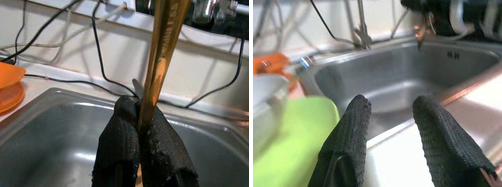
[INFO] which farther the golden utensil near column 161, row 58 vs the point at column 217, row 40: the point at column 217, row 40
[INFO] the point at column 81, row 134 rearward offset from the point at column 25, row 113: 12.0 centimeters
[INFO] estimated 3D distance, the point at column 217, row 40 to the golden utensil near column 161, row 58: 45.2 centimeters
